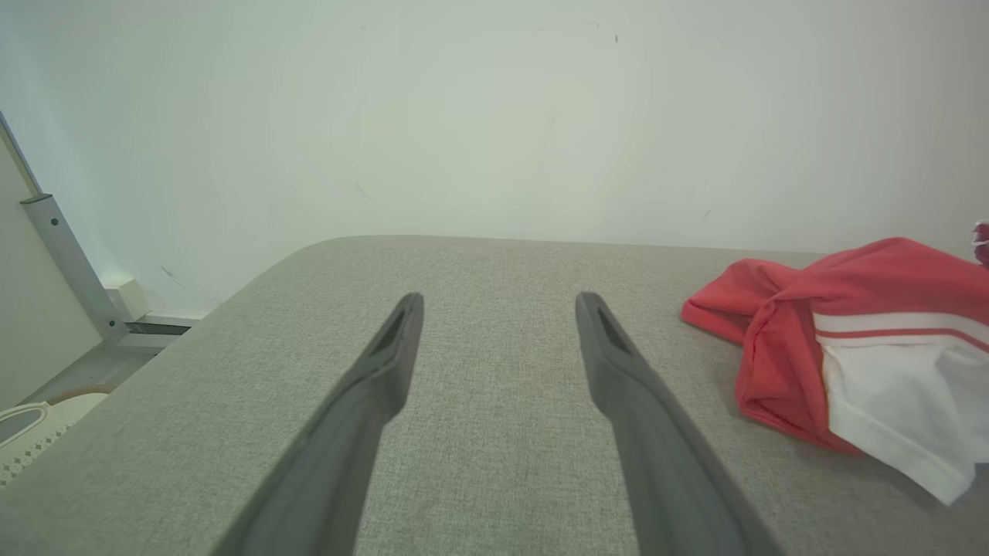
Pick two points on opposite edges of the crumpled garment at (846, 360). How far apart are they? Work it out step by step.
Physical span ≈ 12.6 cm
Opposite edges: (810, 442), (901, 238)
Span in pixels = √((901 − 810)² + (442 − 238)²) = 223 px
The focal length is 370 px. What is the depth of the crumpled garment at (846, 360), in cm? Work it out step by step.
Depth = focal length × physical span / span in pixels = 370 × 12.6 / 223 = 20.9 cm
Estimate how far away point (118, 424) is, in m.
0.245
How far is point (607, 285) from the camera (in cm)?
35.9
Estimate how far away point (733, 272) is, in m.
0.291
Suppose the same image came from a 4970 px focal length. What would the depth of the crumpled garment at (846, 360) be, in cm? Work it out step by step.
Depth = focal length × physical span / span in pixels = 4970 × 12.6 / 223 = 280.8 cm
